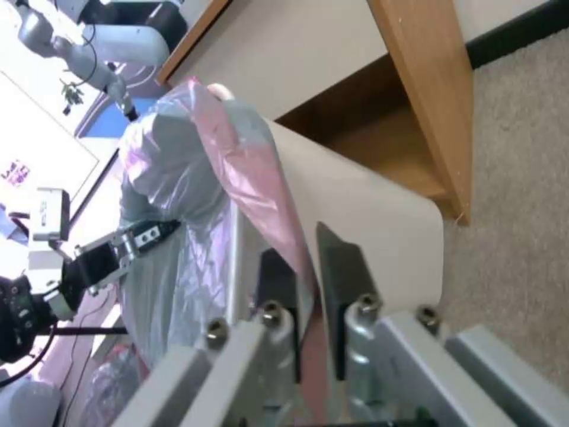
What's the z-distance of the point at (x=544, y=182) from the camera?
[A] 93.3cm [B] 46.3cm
[B] 46.3cm
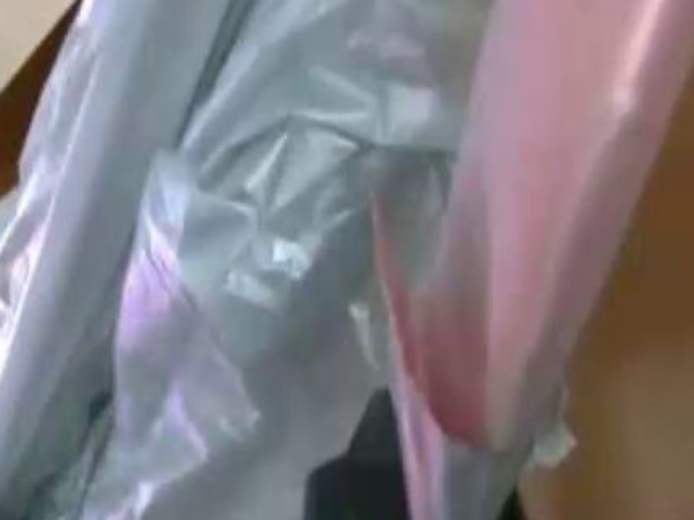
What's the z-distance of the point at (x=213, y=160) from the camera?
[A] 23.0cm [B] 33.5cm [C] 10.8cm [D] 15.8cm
[D] 15.8cm
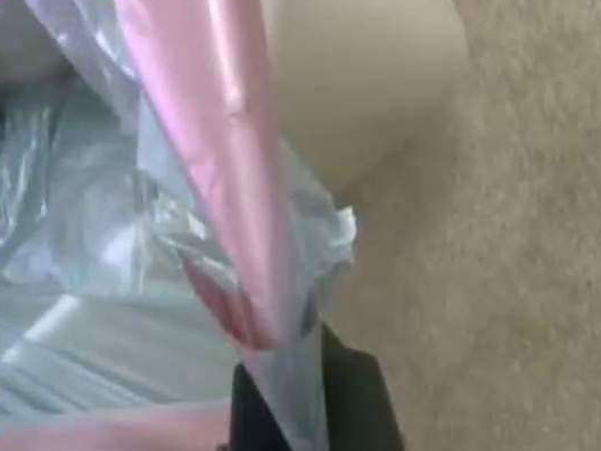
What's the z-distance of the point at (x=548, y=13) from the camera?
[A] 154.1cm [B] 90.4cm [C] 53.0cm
[C] 53.0cm
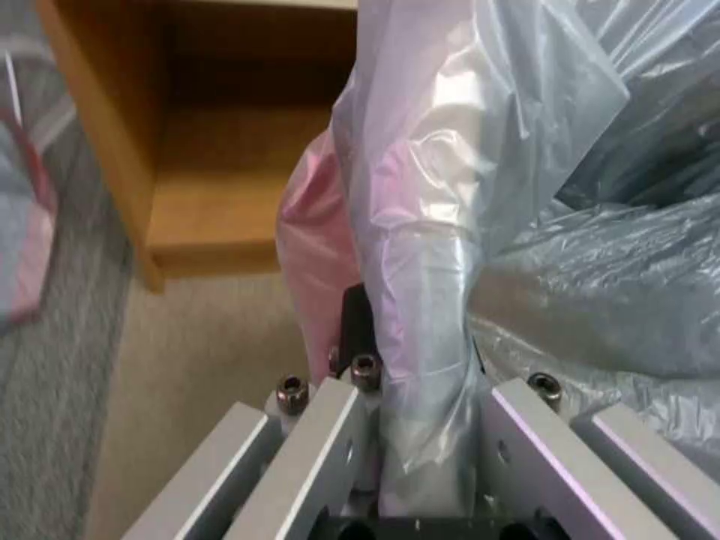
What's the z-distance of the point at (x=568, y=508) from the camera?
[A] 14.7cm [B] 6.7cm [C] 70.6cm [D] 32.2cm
[B] 6.7cm
